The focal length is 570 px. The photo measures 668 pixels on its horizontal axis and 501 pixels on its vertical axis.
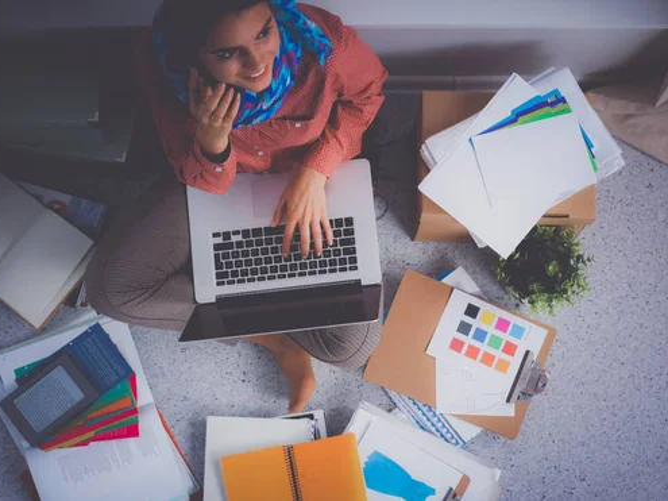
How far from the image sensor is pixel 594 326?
4.97ft

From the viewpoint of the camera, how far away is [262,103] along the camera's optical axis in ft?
3.09

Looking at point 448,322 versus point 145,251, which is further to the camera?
point 448,322

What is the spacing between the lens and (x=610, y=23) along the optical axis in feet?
3.86

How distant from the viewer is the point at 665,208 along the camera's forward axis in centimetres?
155

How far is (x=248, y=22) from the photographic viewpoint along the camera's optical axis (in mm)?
720

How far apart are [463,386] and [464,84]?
785 millimetres

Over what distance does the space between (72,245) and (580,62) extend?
1324 mm

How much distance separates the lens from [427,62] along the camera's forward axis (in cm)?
140

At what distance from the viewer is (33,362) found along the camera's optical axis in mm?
1445

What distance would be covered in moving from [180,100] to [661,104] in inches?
43.3

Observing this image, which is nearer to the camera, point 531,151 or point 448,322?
point 531,151

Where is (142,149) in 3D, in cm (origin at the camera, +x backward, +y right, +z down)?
(-144, -49, -26)

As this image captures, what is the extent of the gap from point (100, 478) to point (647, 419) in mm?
1403

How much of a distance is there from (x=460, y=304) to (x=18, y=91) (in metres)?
1.10

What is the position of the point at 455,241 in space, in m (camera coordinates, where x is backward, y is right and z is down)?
(-1.51, 0.32, -0.02)

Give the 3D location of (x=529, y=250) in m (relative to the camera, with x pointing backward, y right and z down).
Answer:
(-1.35, 0.46, 0.00)

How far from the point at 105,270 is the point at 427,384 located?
79 centimetres

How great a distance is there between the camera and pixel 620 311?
152 cm

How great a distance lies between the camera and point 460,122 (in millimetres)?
1249

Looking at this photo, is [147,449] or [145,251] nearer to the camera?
[145,251]
